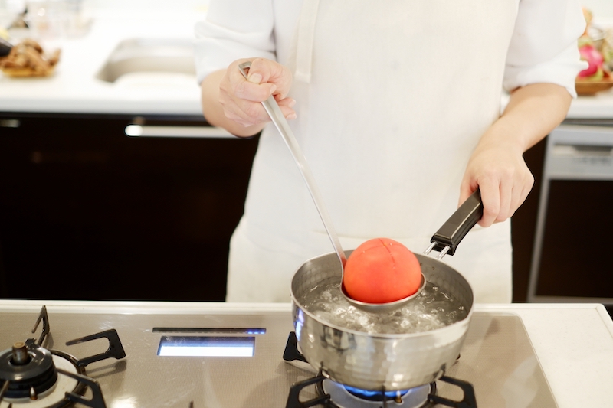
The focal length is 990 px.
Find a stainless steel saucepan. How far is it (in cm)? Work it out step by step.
Location: (385, 347)
Edge pixels: (314, 367), (481, 214)
Span in pixels = sqrt((481 - 314)**2 + (367 - 214)**2) = 226 px
Actual span ~ 21.2 cm
Distance from the camera = focal length * actual span / span in pixels = 990 * 21.2 / 226 = 92.9 cm
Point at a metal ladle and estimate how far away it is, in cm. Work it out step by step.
Location: (319, 199)
Edge pixels: (243, 63), (383, 309)
Span in pixels = sqrt((383 - 243)**2 + (309 - 63)**2) = 283 px
Actual span ~ 31.4 cm
Distance from the camera = focal length * actual span / span in pixels = 990 * 31.4 / 283 = 109.8 cm
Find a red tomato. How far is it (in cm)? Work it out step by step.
Location: (381, 272)
Edge pixels: (343, 276), (421, 267)
Span in pixels = sqrt((421 - 343)**2 + (276 - 267)**2) = 79 px
Actual span ~ 7.7 cm
Distance from the camera = focal length * actual span / span in pixels = 990 * 7.7 / 79 = 96.5 cm
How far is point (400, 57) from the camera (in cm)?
128.9
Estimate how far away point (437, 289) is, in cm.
104.1
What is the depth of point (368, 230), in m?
1.39
